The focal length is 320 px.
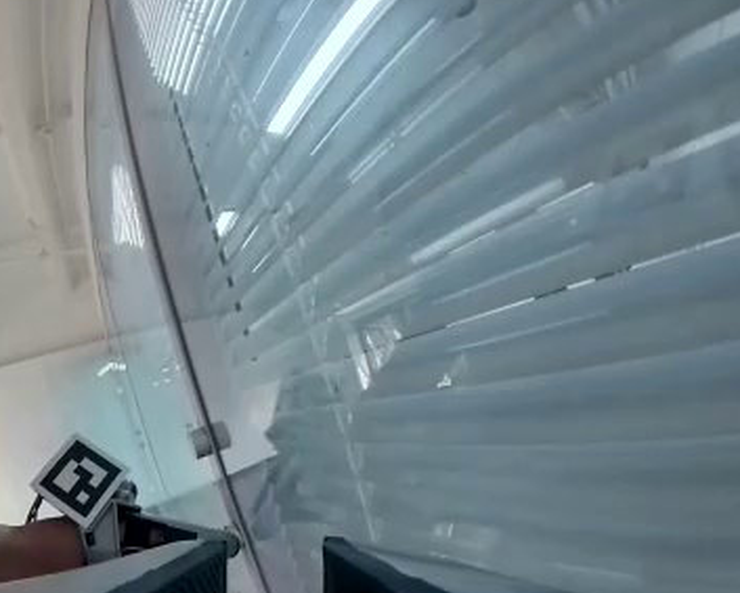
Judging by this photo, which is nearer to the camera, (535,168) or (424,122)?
(535,168)

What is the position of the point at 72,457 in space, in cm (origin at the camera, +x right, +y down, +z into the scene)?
(-24.1, 12.2, 15.9)

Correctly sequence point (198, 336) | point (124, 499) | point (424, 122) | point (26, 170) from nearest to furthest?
point (424, 122) → point (124, 499) → point (198, 336) → point (26, 170)

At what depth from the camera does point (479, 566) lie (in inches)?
4.56

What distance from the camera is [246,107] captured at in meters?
0.194

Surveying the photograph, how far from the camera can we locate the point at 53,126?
62.35 inches

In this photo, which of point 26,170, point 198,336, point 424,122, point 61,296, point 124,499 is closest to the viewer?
point 424,122

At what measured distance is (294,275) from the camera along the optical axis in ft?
0.611

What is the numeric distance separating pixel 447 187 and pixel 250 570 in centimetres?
35.6

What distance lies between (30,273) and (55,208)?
1.400 metres

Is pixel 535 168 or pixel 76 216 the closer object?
pixel 535 168

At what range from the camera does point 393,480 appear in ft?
0.473

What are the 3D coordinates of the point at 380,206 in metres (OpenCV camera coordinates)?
(0.005, -0.037, 0.136)

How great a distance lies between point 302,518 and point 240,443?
92 mm

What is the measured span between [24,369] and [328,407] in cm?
482.3

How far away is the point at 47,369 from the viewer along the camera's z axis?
2.583 metres

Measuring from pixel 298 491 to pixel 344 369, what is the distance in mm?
127

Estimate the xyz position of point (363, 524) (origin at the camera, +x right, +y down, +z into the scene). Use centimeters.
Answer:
(0.4, 13.6, 16.1)

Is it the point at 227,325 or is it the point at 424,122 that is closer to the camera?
the point at 424,122

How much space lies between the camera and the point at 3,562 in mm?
72

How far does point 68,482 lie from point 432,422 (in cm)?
27.6

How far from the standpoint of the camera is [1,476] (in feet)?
5.348

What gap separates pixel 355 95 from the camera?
0.134 meters
